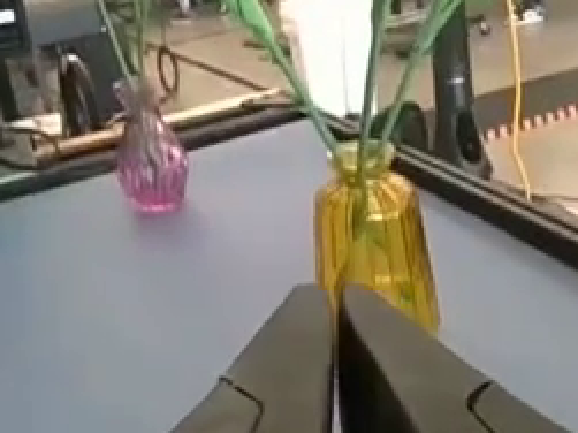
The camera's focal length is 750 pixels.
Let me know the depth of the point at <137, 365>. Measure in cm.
42.2 cm
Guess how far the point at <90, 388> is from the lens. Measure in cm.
40.8 cm
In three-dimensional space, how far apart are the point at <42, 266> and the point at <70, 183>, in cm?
18.3 cm
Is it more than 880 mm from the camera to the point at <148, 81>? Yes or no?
no
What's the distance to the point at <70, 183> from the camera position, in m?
0.728 m
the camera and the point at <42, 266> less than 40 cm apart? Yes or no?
no
